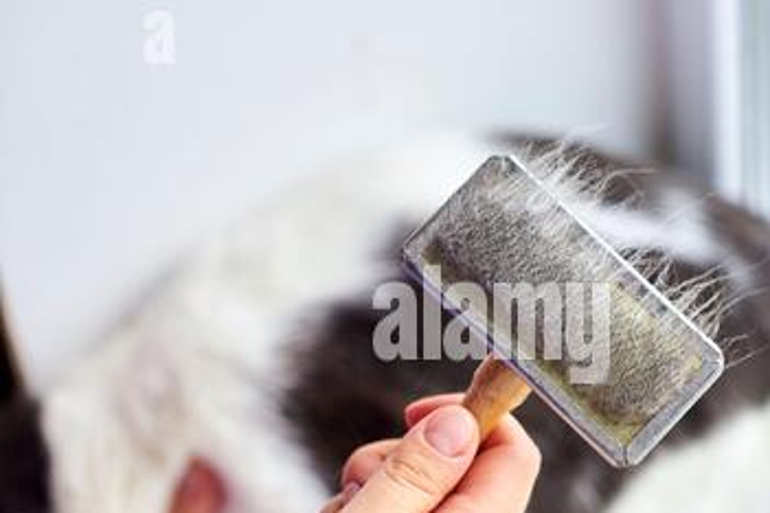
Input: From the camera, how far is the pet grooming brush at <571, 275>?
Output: It's about 19.3 inches away.
